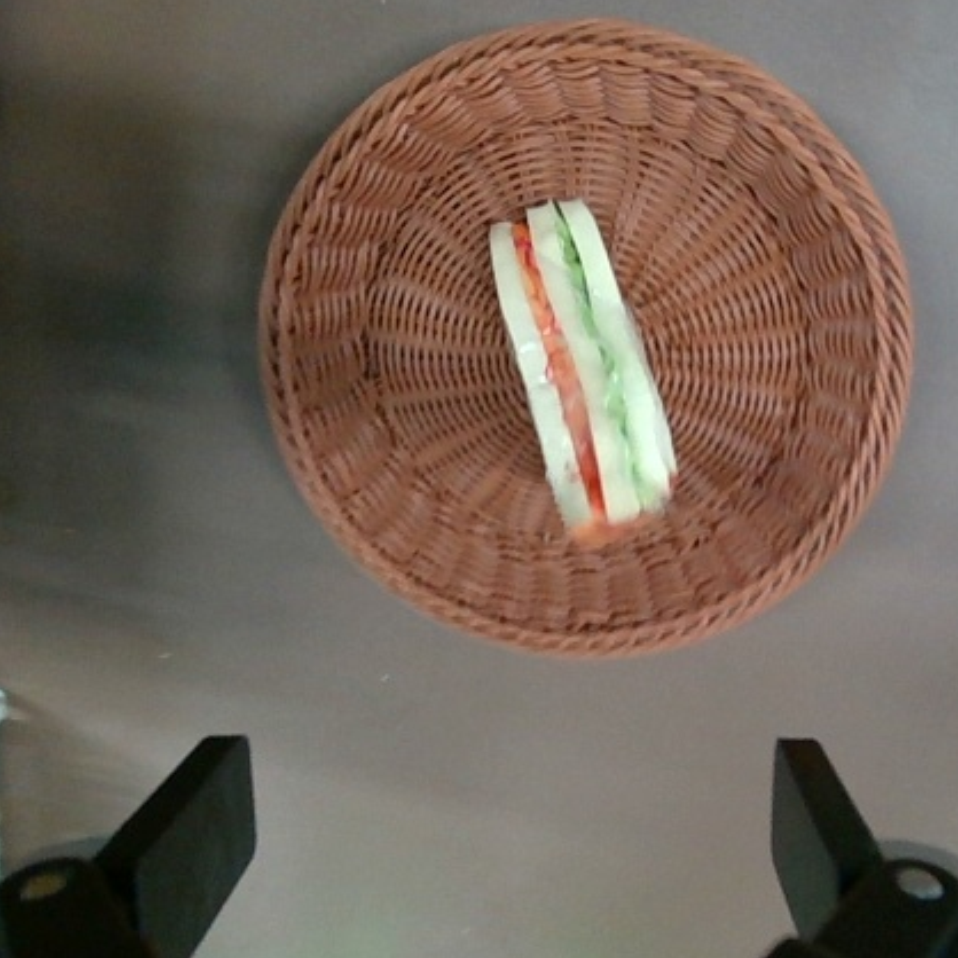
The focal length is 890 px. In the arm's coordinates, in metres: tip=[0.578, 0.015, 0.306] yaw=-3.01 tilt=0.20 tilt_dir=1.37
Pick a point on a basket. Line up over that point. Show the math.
Basket: at (759, 271)
Going straight down, the gripper lands at: (585, 419)
Error right in the image ≈ 0.077 m
Error up in the image ≈ 0.044 m
Image right, in the arm's axes = (cos(yaw), sin(yaw)) = (cos(-3.01), sin(-3.01)) = (-0.991, -0.131)
Image up, in the arm's axes = (-sin(yaw), cos(yaw)) = (0.131, -0.991)
Move = error right × image right + error up × image up = 0.077 × (-0.991, -0.131) + 0.044 × (0.131, -0.991) = (-0.071, -0.054) m
Goal = tip + move = (0.578, 0.015) + (-0.071, -0.054) = (0.507, -0.039) m
Distance to move = √((-0.071)² + (-0.054)²) = 0.089 m
Lined up before the move (within 0.02 m)? 0.089 ≥ 0.02, so no
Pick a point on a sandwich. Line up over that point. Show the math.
Sandwich: at (597, 409)
Going straight down, the gripper lands at: (585, 419)
Error right in the image ≈ 0.004 m
Error up in the image ≈ 0.003 m
Image right, in the arm's axes = (cos(yaw), sin(yaw)) = (cos(-3.01), sin(-3.01)) = (-0.991, -0.131)
Image up, in the arm's axes = (-sin(yaw), cos(yaw)) = (0.131, -0.991)
Move = error right × image right + error up × image up = 0.004 × (-0.991, -0.131) + 0.003 × (0.131, -0.991) = (-0.004, -0.003) m
Goal = tip + move = (0.578, 0.015) + (-0.004, -0.003) = (0.574, 0.012) m
Distance to move = √((-0.004)² + (-0.003)²) = 0.005 m
Lined up before the move (within 0.02 m)? 0.005 < 0.02, so yes
